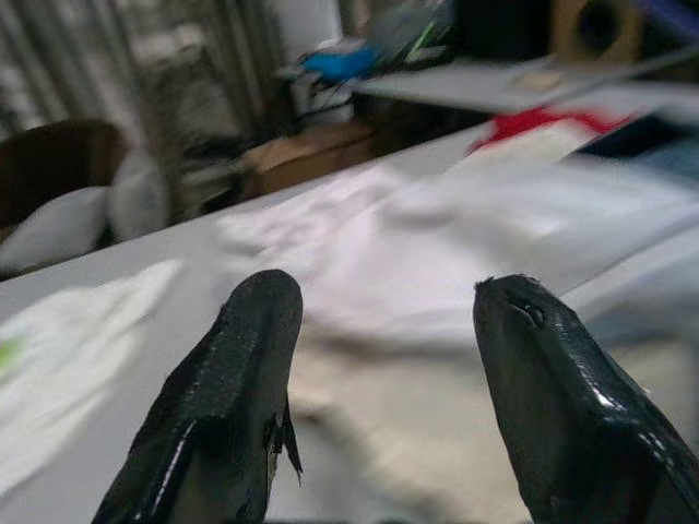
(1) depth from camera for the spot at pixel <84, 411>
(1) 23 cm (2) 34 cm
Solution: 2
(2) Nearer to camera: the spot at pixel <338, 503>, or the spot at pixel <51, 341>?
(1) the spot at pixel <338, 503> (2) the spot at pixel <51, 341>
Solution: 1
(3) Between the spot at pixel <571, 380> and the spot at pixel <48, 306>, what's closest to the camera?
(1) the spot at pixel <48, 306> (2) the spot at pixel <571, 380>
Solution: 2
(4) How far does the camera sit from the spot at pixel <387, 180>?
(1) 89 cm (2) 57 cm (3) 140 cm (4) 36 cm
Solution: 2
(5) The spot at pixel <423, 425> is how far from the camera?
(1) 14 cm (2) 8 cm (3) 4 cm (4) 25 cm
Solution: 4
